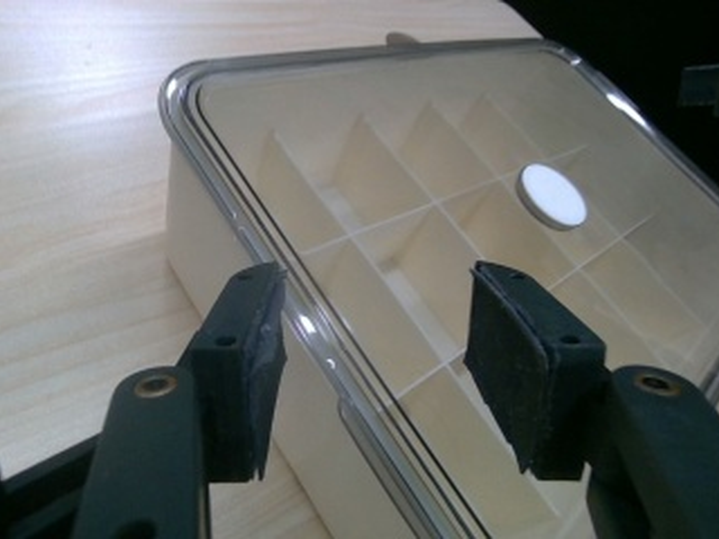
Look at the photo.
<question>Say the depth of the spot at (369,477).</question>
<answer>140 mm</answer>
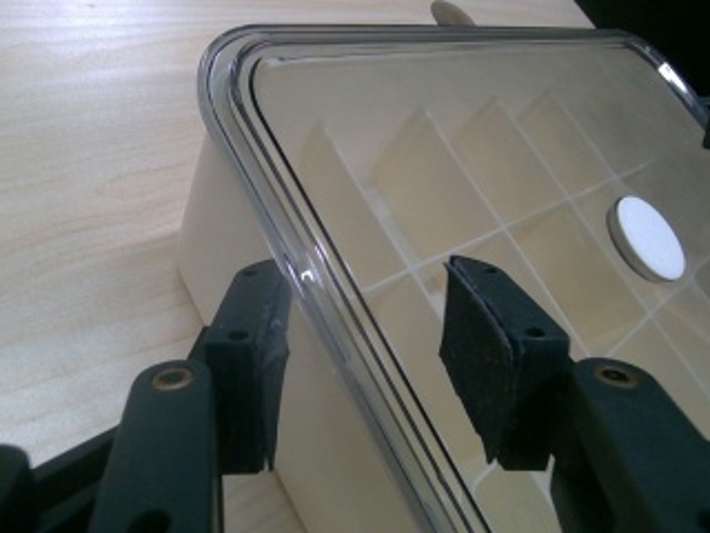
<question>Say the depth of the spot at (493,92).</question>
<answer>240 mm</answer>
